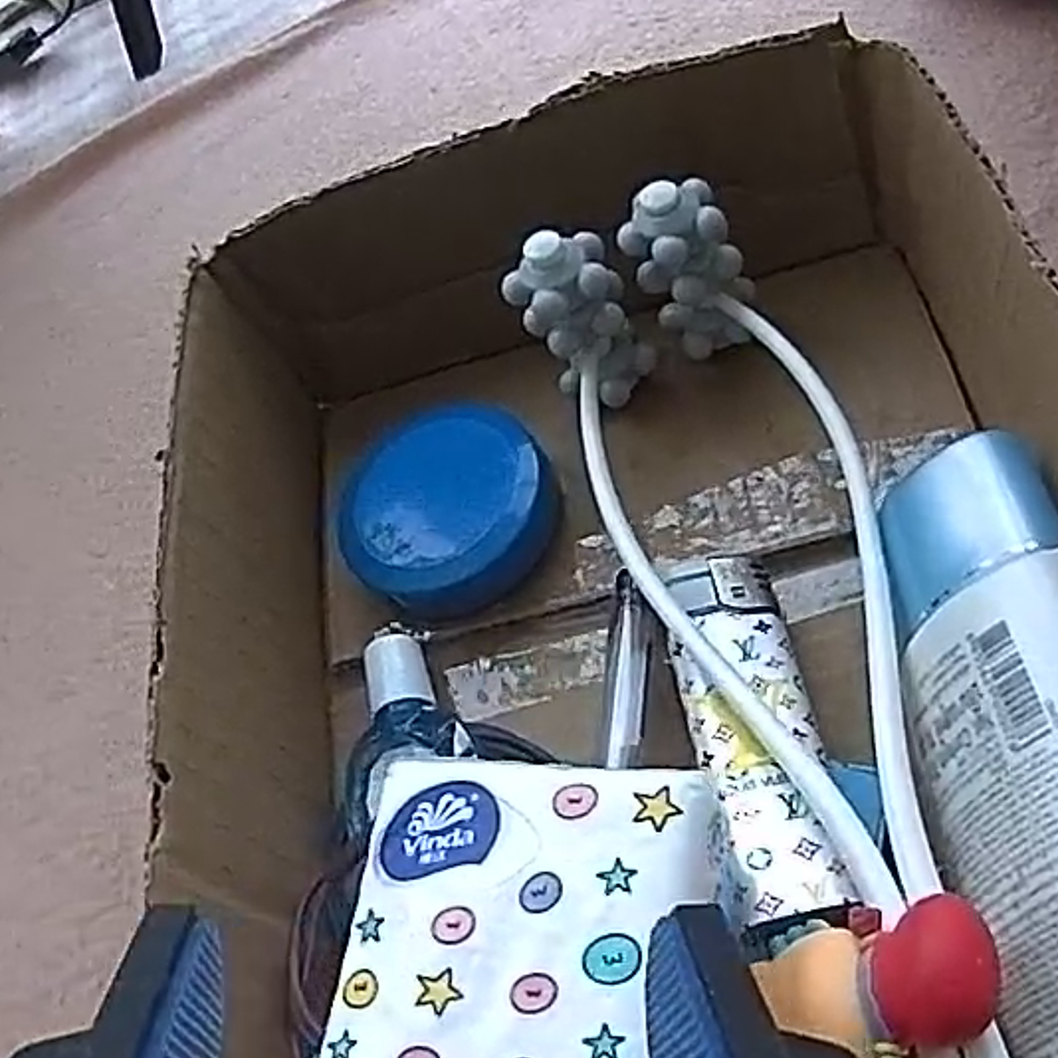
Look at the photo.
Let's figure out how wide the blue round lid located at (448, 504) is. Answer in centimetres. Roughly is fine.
Roughly 5 centimetres.
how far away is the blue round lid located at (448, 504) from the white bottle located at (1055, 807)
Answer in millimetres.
Roughly 143 millimetres.
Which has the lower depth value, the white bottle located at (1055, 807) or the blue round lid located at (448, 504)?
The white bottle.
